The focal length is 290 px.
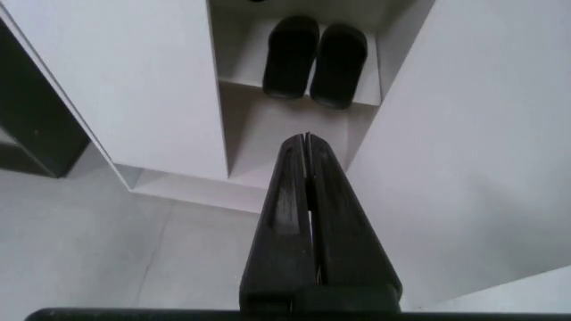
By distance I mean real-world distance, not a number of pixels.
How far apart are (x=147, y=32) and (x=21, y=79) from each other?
0.47 metres

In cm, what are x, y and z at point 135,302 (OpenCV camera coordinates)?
(-36.1, 34.6, 70.0)

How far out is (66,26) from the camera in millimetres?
410

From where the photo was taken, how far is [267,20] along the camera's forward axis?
2.144ft

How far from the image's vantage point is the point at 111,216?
82.3 cm

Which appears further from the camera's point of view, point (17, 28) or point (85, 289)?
point (85, 289)

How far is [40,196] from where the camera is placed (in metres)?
0.84

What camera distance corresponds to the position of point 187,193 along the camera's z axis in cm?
85.4

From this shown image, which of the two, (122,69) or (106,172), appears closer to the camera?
(122,69)

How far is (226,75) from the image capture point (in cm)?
58.7

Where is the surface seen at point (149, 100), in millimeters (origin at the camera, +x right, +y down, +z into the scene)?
(-233, -103, 502)

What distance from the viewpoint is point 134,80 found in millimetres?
472

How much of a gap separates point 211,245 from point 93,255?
0.997ft

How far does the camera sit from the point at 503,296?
0.73m

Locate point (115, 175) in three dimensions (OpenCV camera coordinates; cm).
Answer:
(-50.9, 4.6, 87.5)

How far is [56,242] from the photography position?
772 mm

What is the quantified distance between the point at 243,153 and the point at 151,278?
39.6 cm

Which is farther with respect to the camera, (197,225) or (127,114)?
(197,225)

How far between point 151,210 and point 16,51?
47.7 centimetres

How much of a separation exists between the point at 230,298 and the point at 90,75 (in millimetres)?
579

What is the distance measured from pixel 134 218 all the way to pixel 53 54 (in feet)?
1.64
